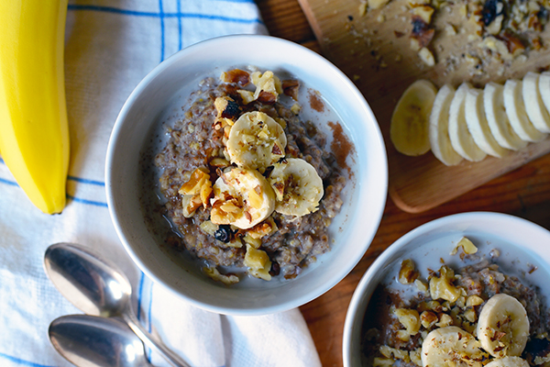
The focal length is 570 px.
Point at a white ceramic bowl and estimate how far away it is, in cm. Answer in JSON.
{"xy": [171, 99], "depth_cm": 30.8}
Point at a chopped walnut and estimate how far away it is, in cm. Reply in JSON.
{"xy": [196, 192], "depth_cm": 27.8}
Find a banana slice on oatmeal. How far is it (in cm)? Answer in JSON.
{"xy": [241, 198], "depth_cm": 27.2}
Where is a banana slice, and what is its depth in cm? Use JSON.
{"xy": [443, 127], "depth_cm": 34.4}
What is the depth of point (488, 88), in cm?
34.6
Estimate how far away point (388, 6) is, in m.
0.35
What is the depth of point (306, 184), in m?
0.28
